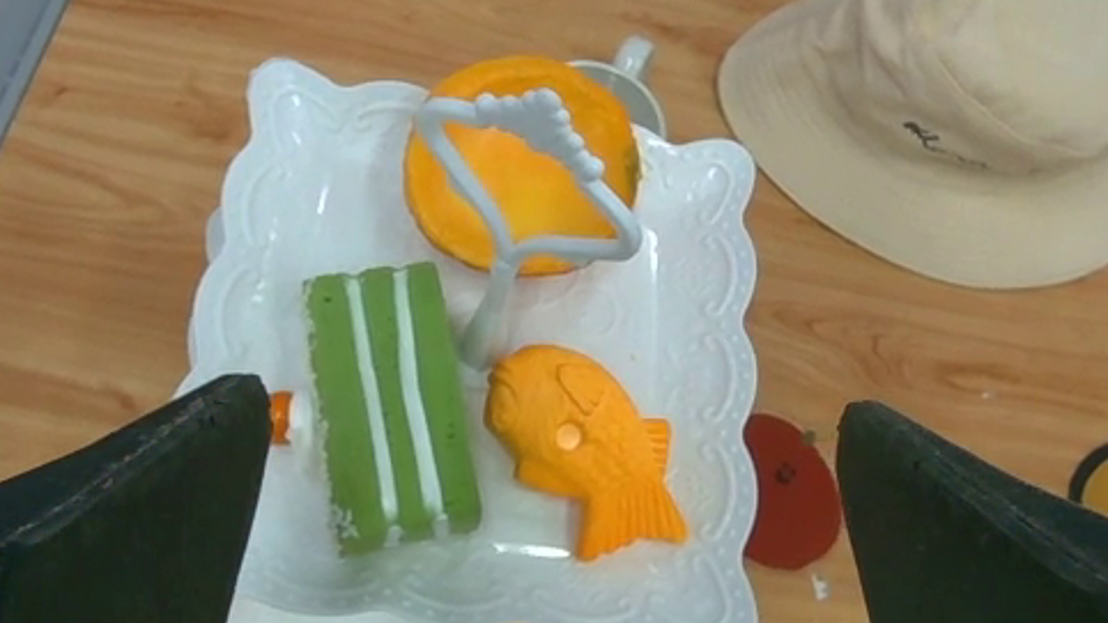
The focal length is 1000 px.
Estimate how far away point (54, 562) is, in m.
0.087
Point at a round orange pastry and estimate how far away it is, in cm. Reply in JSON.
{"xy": [534, 189], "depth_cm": 25.1}
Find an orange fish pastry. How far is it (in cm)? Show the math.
Pixel: (589, 447)
Edge pixels: (515, 352), (660, 539)
Apparent size = sqrt((660 - 515)^2 + (539 - 352)^2) = 237 px
Physical size: about 5.9 cm
Distance from the camera = focal length * physical size / apparent size = 1000 * 5.9 / 237 = 24.9 cm
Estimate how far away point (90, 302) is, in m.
0.521
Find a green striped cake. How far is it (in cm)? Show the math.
Pixel: (391, 412)
Edge pixels: (371, 271), (409, 541)
Apparent size = sqrt((409 - 371)^2 + (541 - 271)^2) = 273 px
Physical size: about 6.5 cm
Distance from the camera = focal length * physical size / apparent size = 1000 * 6.5 / 273 = 23.8 cm
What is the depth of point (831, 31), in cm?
58.7
